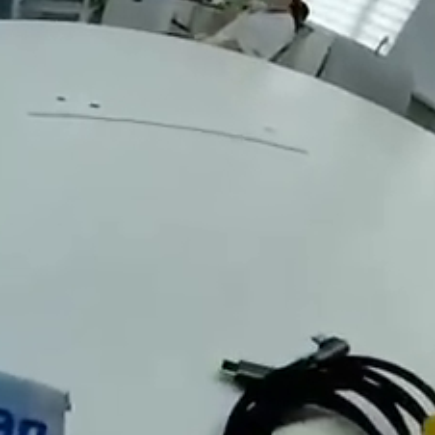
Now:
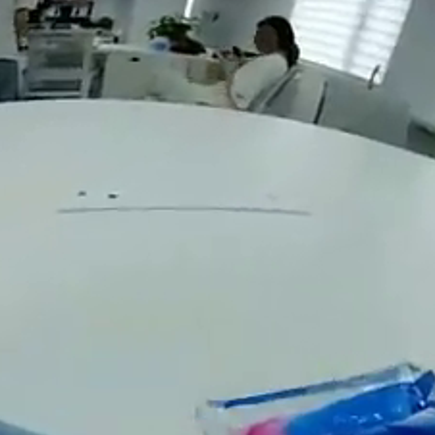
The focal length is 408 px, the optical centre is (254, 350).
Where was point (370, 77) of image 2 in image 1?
[376, 48]
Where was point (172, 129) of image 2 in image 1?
[167, 58]
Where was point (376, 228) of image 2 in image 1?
[375, 181]
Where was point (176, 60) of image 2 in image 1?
[180, 5]
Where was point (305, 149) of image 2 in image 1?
[302, 99]
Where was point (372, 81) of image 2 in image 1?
[378, 52]
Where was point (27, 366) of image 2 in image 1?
out of view
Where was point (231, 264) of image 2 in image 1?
[217, 188]
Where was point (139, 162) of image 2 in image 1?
[127, 81]
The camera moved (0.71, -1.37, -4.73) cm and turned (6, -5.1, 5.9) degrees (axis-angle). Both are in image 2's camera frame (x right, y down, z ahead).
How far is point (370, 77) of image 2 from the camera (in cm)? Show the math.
In image 1: (376, 48)
Lens distortion: too large to triangulate
Estimated depth ≈ 280.1 cm
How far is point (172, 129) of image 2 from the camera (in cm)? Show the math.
In image 1: (167, 58)
Lens distortion: too large to triangulate
Estimated depth ≈ 63.0 cm
